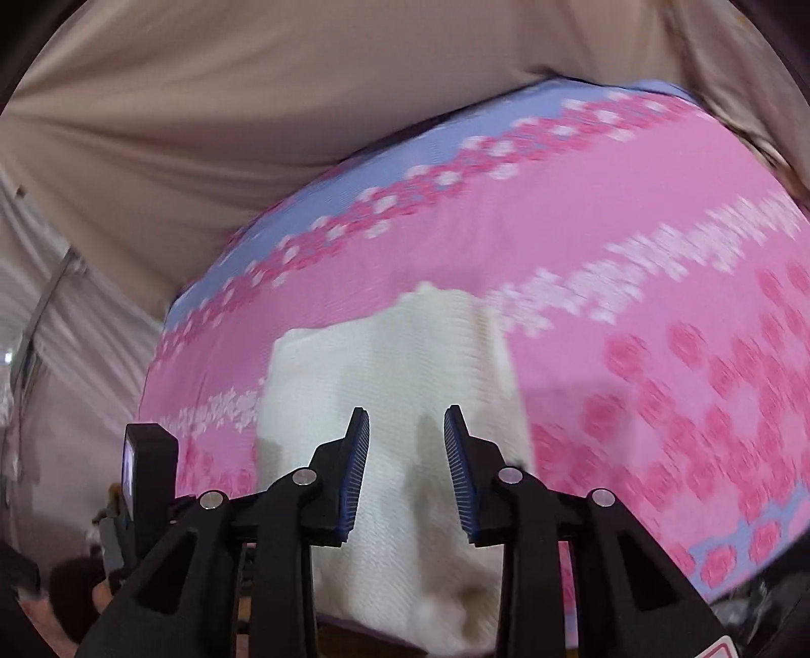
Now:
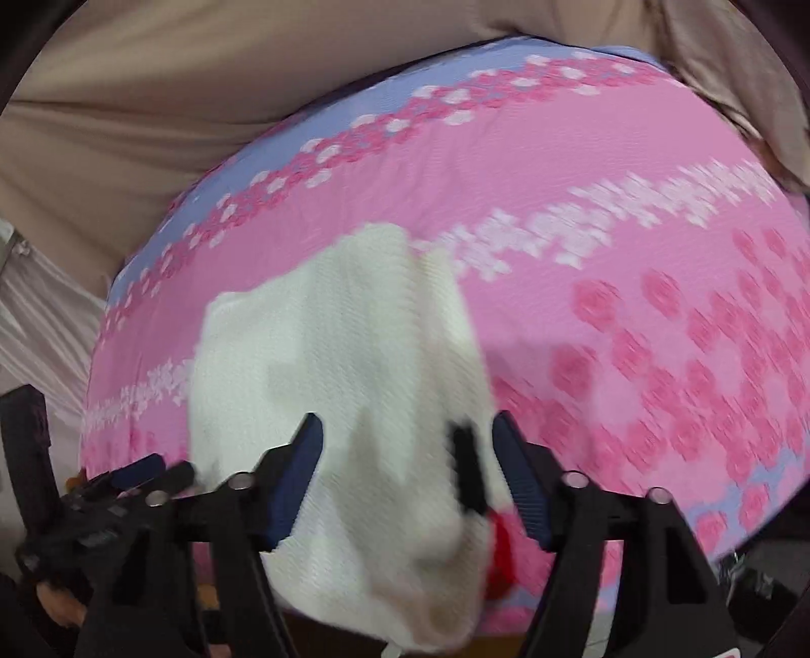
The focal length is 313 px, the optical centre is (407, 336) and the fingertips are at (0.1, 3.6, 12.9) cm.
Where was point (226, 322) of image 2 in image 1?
[293, 358]
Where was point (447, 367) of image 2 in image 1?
[493, 415]
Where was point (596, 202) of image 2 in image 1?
[630, 257]
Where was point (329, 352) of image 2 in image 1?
[395, 398]
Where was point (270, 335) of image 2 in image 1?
[337, 374]
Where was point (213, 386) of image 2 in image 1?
[279, 418]
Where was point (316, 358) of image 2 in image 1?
[382, 398]
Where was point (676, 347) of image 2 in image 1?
[696, 395]
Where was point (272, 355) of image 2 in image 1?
[338, 392]
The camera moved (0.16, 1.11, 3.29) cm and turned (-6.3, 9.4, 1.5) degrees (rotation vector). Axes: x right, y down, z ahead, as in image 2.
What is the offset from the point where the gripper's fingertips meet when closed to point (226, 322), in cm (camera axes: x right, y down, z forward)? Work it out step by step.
In image 1: (293, 358)
Lens distortion: too large to triangulate
Depth by eye ≈ 22.4 cm
Right of the camera ≈ -14.8 cm
Down from the camera ≈ -1.2 cm
From the fingertips = (right, down, depth) - fingertips = (-14.8, -1.2, 22.4) - (0.1, 3.6, 12.9) = (-14.9, -4.8, 9.5) cm
Would the fingertips close on that exact spot? no
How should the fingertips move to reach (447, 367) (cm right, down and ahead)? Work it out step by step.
In image 1: (493, 415)
Lens distortion: small
Corrected for the turn = (493, 415) rotated by (6.3, -9.4, -1.5) degrees = (440, 376)
Shift in y = 376 - 367 = 9 px, too small to triangulate
Depth by eye ≈ 17.3 cm
Right of the camera = (x - centre x) * depth / focal length = (447 - 407) * 17.3 / 313 = 2.2 cm
Down from the camera = (y - centre y) * depth / focal length = (367 - 336) * 17.3 / 313 = 1.7 cm
From the fingertips = (right, down, depth) - fingertips = (2.2, 1.7, 17.3) - (0.1, 3.6, 12.9) = (2.1, -1.9, 4.4) cm
Would the fingertips close on that exact spot? no
